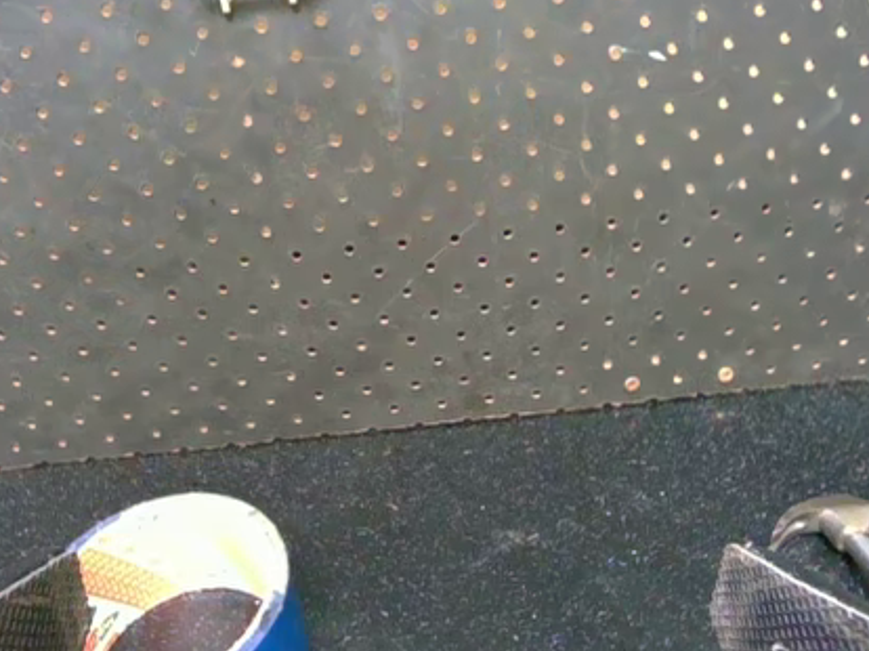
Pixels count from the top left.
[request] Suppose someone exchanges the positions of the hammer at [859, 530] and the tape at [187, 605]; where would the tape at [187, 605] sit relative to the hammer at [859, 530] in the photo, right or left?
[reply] Right.
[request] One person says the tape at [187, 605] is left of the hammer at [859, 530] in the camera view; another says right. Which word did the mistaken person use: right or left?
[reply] Right.
